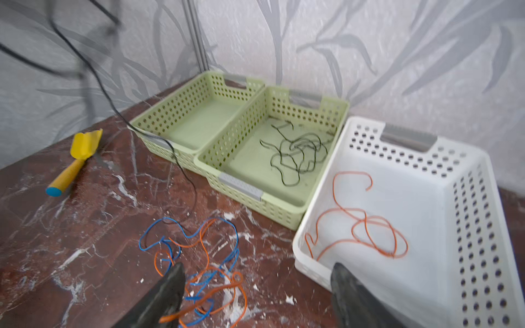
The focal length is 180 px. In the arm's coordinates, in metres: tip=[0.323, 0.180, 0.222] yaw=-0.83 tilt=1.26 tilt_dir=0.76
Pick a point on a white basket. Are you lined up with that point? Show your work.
White basket: at (468, 227)
Where the gripper would land if it went straight down: (266, 327)
Error right in the picture ≈ 0.298 m
Error up in the picture ≈ 0.101 m
Picture right, in the arm's axes = (cos(yaw), sin(yaw)) = (cos(-0.83), sin(-0.83)) = (0.675, -0.738)
Picture up, in the arm's axes = (-sin(yaw), cos(yaw)) = (0.738, 0.675)
Move = error right × picture right + error up × picture up = 0.298 × (0.675, -0.738) + 0.101 × (0.738, 0.675) = (0.276, -0.152) m
New position = tip + move = (0.323, 0.180) + (0.276, -0.152) = (0.599, 0.028) m
Length of the move = √(0.276² + (-0.152)²) = 0.315 m
Lined up (within 0.02 m)? 0.315 ≥ 0.02, so no
